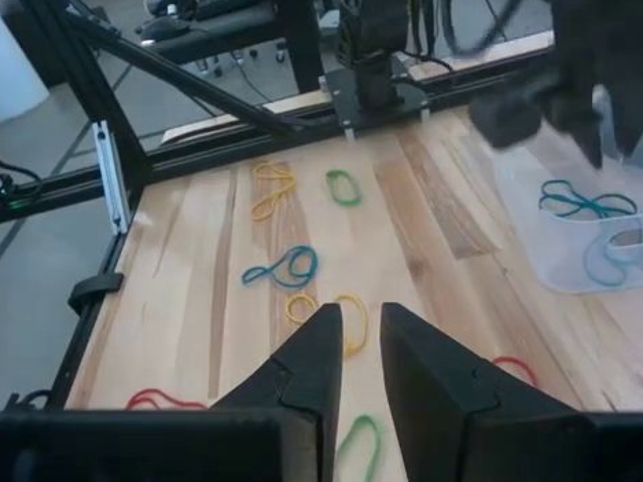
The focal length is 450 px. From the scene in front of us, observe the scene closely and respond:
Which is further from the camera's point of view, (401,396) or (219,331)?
(219,331)

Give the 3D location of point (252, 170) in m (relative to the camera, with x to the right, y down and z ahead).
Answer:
(-0.095, -0.096, 0.612)

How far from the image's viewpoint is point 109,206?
22.67 inches

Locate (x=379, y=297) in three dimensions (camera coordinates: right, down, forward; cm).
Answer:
(5.2, 5.0, 39.7)

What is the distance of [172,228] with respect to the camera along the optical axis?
550mm

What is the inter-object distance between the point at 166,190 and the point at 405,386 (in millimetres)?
596

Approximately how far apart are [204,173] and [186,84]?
12.4 cm

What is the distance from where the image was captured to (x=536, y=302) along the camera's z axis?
0.356 meters

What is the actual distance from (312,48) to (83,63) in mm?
615

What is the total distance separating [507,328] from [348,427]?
144mm

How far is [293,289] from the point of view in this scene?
0.427 metres

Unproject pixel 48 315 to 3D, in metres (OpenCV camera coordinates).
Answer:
(-1.074, 0.292, 1.741)

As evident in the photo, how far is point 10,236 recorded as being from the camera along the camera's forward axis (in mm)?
2269

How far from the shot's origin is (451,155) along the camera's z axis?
536 mm

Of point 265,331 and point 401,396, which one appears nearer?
point 401,396

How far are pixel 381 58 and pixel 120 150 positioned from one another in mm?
371

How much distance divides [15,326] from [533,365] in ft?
6.485

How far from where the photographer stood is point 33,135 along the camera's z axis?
10.590 feet

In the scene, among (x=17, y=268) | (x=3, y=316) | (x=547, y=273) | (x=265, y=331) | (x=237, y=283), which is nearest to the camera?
(x=547, y=273)

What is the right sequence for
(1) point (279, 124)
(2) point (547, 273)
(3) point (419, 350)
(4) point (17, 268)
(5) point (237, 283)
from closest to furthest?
(3) point (419, 350), (2) point (547, 273), (5) point (237, 283), (1) point (279, 124), (4) point (17, 268)

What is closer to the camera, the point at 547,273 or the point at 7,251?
the point at 547,273

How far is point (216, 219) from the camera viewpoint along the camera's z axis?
0.544m

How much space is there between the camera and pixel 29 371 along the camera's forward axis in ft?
5.039
